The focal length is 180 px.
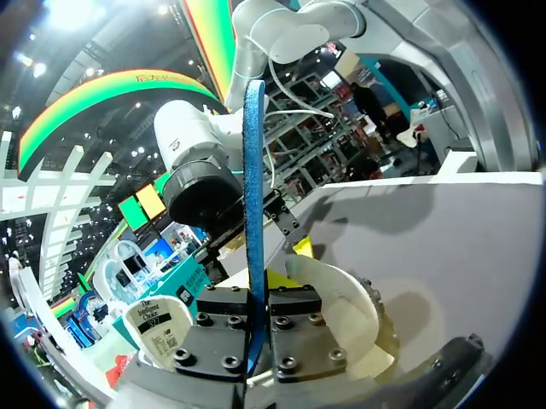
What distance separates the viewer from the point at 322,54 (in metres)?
3.937

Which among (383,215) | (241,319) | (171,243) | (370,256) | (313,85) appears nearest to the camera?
(241,319)

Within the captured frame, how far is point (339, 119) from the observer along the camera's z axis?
2251 millimetres

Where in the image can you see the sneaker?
(345, 312)

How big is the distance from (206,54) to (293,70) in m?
2.530

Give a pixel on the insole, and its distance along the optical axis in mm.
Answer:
(253, 214), 79 mm

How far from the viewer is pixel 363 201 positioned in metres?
0.411

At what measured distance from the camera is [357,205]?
1.356ft

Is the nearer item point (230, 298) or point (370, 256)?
point (230, 298)

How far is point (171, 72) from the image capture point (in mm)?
3426

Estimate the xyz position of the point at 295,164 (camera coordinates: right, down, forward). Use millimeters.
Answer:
(369, -500, 2267)

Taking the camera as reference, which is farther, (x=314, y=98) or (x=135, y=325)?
(x=314, y=98)

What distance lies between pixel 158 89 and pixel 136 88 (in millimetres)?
972

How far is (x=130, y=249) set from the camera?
4.133 m

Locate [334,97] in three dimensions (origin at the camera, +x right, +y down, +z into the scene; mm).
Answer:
(975, -1526, 2137)

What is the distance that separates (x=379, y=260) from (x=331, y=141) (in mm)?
2407

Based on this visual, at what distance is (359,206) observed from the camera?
39.9cm

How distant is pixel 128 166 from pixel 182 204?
6.588 meters

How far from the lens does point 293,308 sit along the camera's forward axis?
72mm
